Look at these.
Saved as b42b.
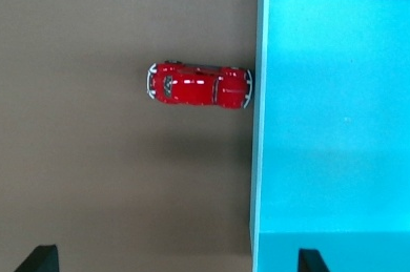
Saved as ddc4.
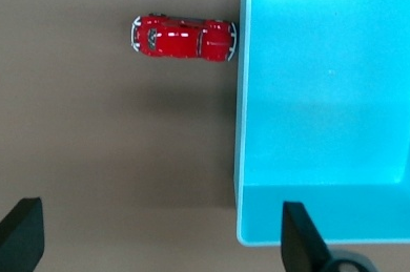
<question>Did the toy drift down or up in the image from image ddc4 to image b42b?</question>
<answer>Down.</answer>
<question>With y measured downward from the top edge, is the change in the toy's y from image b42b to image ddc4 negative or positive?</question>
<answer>Negative.</answer>
